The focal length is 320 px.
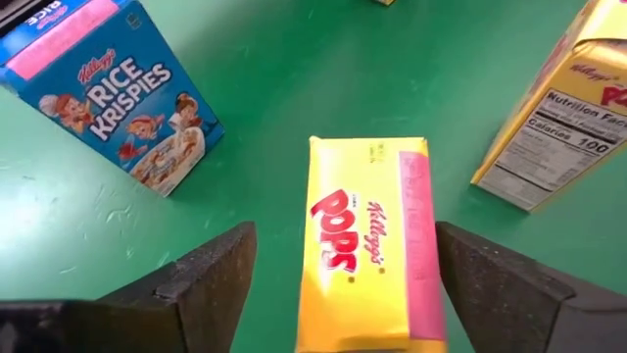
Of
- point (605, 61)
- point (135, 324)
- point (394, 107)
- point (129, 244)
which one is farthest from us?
point (394, 107)

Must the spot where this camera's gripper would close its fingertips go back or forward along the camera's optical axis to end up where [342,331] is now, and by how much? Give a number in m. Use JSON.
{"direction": "back", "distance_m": 0.030}

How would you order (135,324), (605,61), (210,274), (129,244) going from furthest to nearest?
1. (129,244)
2. (605,61)
3. (210,274)
4. (135,324)

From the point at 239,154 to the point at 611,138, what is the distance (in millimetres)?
223

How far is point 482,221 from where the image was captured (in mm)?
214

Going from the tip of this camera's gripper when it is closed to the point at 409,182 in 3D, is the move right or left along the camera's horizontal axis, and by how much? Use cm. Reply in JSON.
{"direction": "right", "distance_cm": 1.8}

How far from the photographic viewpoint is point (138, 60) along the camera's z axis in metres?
0.17

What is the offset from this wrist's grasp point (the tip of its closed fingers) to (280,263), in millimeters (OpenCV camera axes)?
(-34, 37, 104)

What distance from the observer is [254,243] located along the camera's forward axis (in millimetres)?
107

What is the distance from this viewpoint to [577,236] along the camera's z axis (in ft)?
0.67

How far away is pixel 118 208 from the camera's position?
0.24 m

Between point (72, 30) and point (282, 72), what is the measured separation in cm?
16.6

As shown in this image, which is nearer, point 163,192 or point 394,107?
point 163,192

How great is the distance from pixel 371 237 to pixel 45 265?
0.849 ft

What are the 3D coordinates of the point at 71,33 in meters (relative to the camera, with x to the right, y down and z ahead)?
(-0.115, -0.068, 0.147)

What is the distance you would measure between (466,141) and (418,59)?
9.1cm

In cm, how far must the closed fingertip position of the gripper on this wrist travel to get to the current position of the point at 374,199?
2.1

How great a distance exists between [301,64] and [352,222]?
233 millimetres

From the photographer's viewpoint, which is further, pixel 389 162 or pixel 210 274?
pixel 389 162

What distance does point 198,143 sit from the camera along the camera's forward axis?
0.800 ft

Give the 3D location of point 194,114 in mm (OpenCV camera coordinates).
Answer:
(-87, -47, 226)

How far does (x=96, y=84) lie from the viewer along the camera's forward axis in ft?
0.54

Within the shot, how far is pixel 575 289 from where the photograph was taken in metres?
0.06

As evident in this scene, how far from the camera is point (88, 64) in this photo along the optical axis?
0.16 m

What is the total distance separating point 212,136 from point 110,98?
0.282ft

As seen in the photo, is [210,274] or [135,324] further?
[210,274]

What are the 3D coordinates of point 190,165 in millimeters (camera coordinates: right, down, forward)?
(-99, -11, 249)
